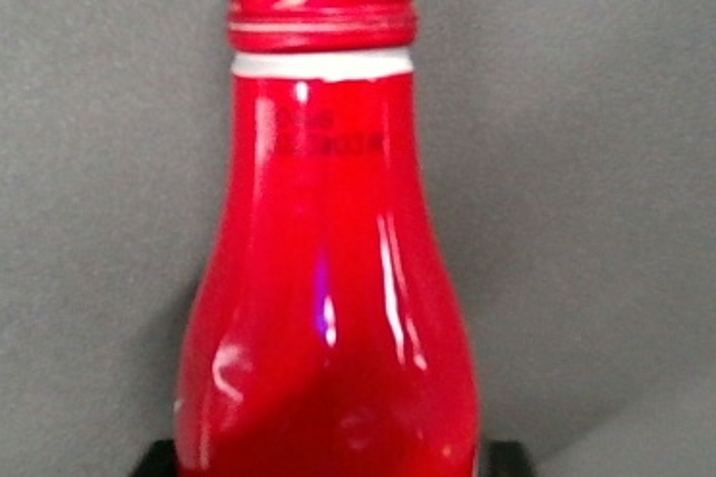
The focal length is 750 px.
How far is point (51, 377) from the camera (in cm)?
14.7
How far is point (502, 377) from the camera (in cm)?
15.9
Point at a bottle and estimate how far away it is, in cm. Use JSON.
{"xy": [329, 333], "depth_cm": 10.6}
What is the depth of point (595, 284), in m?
0.156
